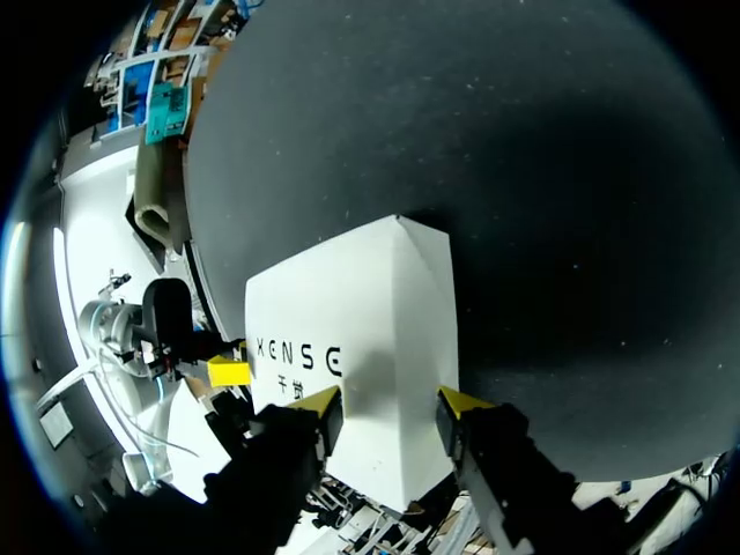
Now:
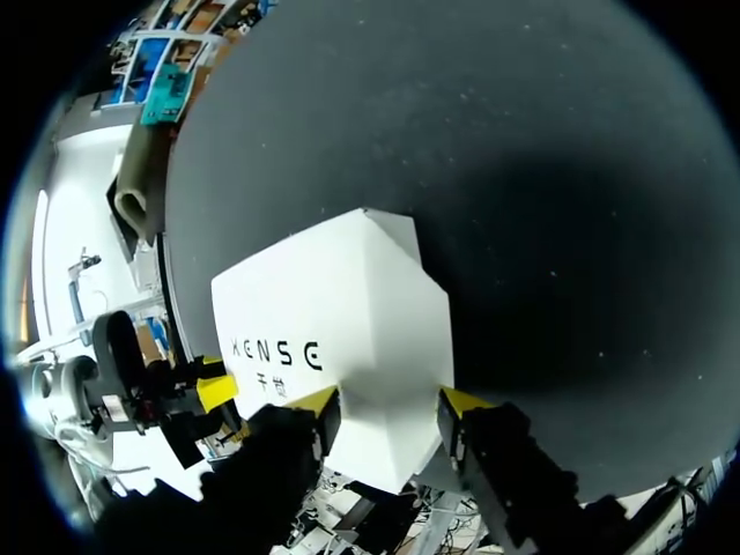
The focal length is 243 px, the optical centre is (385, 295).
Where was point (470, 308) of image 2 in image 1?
[496, 301]
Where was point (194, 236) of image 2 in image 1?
[222, 242]
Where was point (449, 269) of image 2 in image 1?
[474, 266]
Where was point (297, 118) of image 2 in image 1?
[304, 121]
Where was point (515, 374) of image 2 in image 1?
[540, 362]
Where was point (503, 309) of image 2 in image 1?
[527, 302]
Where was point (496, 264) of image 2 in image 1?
[519, 259]
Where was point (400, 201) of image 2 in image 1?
[420, 200]
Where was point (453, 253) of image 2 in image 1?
[477, 250]
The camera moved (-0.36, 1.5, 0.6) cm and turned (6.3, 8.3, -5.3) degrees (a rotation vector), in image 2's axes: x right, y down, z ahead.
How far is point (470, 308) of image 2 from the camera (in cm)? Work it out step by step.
In image 1: (496, 301)
Lens distortion: too large to triangulate
Depth by eye ~ 12.0 cm
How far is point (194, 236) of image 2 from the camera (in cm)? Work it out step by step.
In image 1: (222, 242)
Lens distortion: too large to triangulate
Depth by eye ~ 31.7 cm
